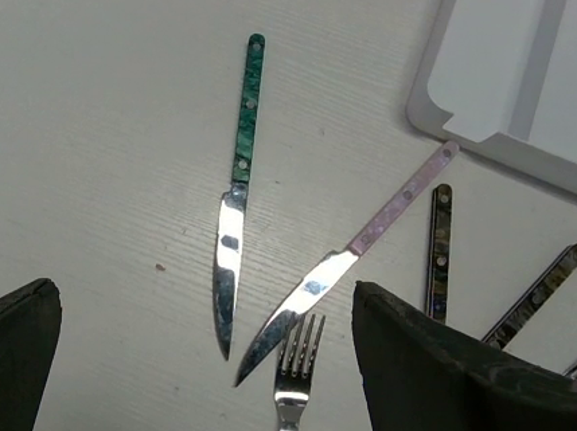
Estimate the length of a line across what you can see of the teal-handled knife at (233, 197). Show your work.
True size ≈ 22.3 cm
Opposite edges: (218, 341), (252, 35)
Size in pixels = √((252 - 218)² + (341 - 35)²) = 308 px
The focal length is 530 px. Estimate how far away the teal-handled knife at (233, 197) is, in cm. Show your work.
Depth = focal length × true size / size in pixels = 530 × 22.3 / 308 = 38.4 cm
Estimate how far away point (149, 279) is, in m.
0.353
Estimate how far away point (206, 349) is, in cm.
34.6
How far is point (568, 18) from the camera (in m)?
0.418
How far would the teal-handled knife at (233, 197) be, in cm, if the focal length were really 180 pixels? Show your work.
Depth = focal length × true size / size in pixels = 180 × 22.3 / 308 = 13.0 cm
